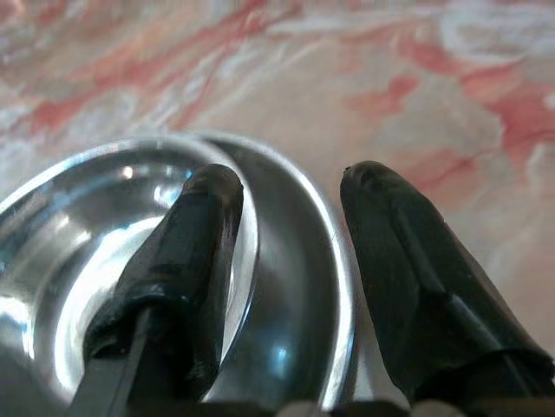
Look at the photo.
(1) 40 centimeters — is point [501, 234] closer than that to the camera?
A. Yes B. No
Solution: A
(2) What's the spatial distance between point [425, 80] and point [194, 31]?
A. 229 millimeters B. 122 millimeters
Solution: A
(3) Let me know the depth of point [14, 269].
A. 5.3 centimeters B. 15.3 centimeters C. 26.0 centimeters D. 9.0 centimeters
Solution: B
